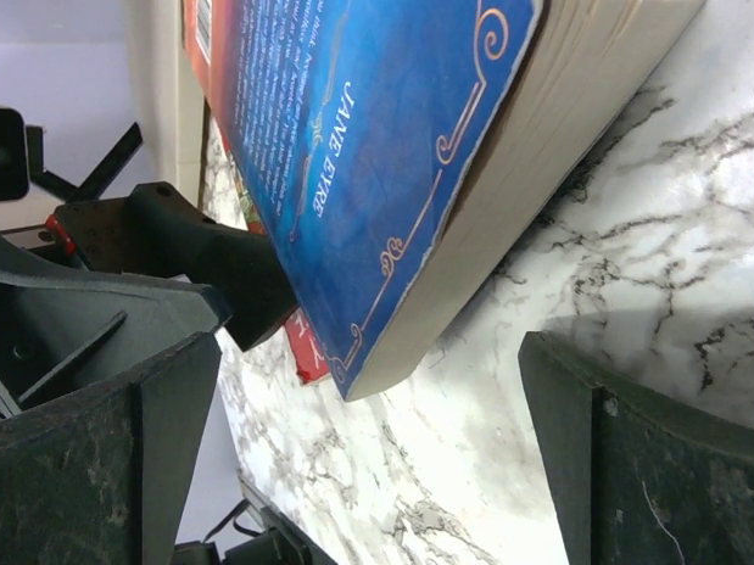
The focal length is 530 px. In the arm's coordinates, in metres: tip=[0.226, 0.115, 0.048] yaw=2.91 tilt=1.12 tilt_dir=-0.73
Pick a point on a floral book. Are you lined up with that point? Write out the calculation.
Floral book: at (414, 96)
Spot straight below the gripper: (380, 337)
Error right in the picture ≈ 0.022 m
Error up in the picture ≈ 0.068 m
Picture right, in the arm's axes = (cos(yaw), sin(yaw)) = (cos(2.91), sin(2.91)) = (-0.973, 0.230)
Picture up, in the arm's axes = (-sin(yaw), cos(yaw)) = (-0.230, -0.973)
Move = error right · picture right + error up · picture up = 0.022 · (-0.973, 0.230) + 0.068 · (-0.230, -0.973) = (-0.037, -0.061) m
New position = tip + move = (0.226, 0.115) + (-0.037, -0.061) = (0.189, 0.054) m
Distance to move = √((-0.037)² + (-0.061)²) = 0.071 m
Lined up (within 0.02 m)? 0.071 ≥ 0.02, so no
